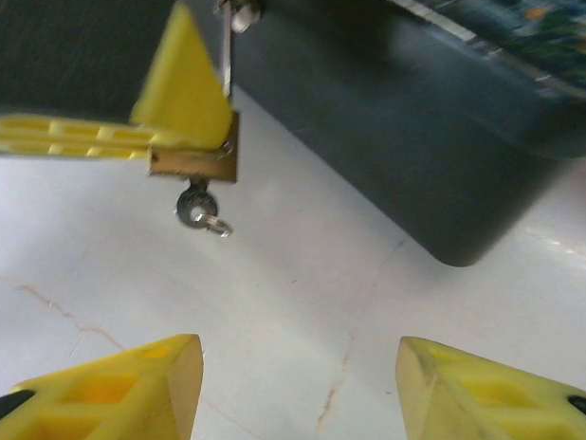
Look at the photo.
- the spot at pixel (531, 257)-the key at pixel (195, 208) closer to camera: The key at pixel (195, 208).
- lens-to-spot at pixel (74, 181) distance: 22.0 centimeters.
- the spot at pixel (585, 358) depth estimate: 14.1 centimeters.
